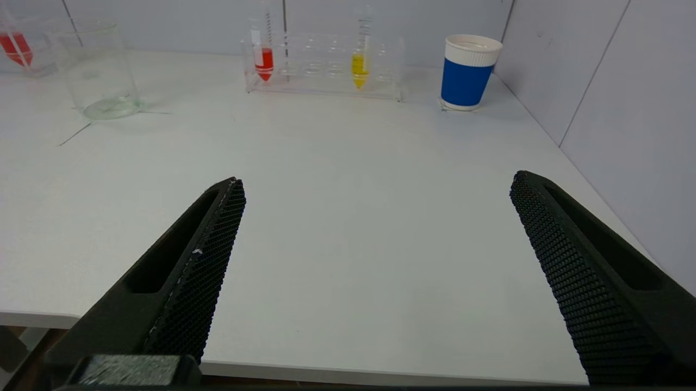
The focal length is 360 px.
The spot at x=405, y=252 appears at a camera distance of 288 mm.
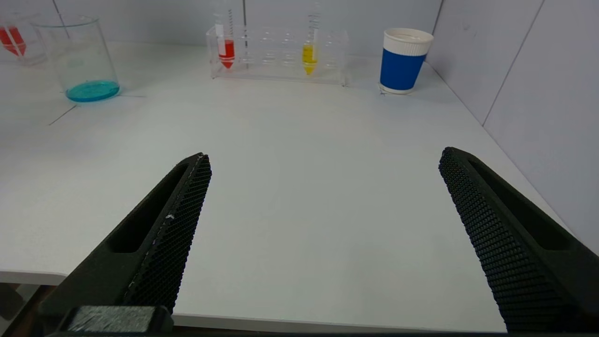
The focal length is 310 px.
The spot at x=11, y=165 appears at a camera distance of 321 mm.
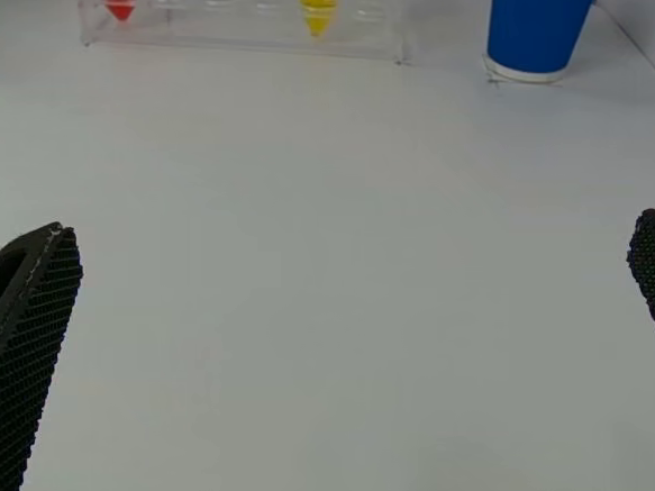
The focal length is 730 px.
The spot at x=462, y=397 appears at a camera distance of 280 mm.
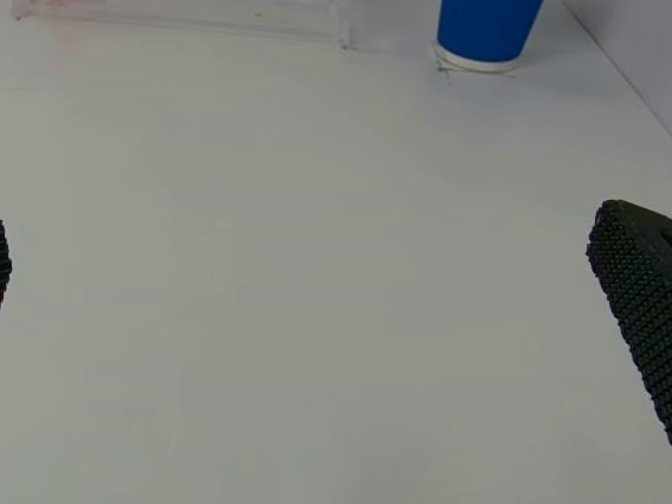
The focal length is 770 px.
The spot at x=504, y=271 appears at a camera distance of 358 mm.
